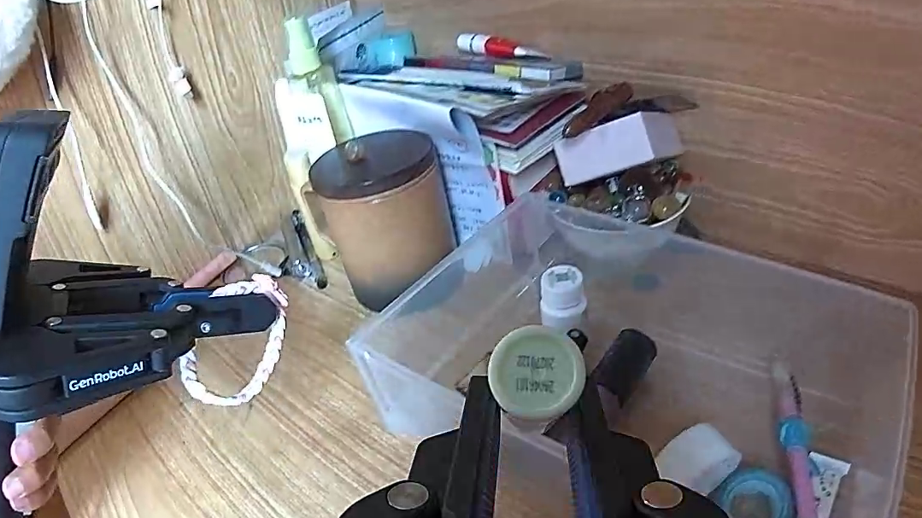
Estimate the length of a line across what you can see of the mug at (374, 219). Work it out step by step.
Real span: about 8.7 cm
Endpoints: (332, 240), (445, 186)
Span in pixels = sqrt((445 - 332)^2 + (240 - 186)^2) = 125 px
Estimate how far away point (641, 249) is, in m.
0.32
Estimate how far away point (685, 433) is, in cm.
23.2
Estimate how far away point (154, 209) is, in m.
0.39
